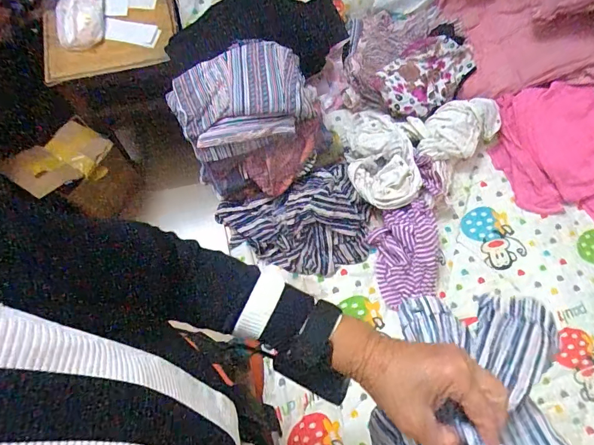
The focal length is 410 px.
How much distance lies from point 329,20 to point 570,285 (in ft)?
2.89

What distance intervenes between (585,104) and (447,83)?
0.998 ft

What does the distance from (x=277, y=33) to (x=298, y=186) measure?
482 millimetres

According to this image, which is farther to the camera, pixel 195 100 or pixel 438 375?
pixel 195 100

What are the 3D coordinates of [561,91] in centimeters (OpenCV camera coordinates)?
(60.1, -30.0, 89.8)

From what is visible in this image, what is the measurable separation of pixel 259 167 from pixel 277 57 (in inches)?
8.52

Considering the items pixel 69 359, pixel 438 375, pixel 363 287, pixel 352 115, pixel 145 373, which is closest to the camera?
pixel 69 359

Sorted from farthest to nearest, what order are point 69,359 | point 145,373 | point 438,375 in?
1. point 438,375
2. point 145,373
3. point 69,359

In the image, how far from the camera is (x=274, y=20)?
40.51 inches

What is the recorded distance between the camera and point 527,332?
1.427 ft

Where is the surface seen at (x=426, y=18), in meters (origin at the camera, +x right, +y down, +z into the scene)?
(0.339, -0.537, 1.028)

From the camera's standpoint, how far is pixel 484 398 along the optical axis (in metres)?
0.31

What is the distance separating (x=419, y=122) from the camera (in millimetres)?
906

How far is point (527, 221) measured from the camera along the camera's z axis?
92.0 centimetres

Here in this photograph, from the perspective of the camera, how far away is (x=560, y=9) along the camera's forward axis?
0.82 m

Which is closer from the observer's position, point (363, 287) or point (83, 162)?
point (363, 287)

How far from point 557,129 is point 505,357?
2.344ft

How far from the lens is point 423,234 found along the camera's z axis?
2.769 ft

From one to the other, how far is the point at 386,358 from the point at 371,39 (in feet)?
2.97

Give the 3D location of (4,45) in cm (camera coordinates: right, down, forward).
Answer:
(-64.2, -39.0, 87.6)

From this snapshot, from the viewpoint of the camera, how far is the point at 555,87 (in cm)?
89.8

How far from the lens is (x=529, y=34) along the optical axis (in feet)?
3.05
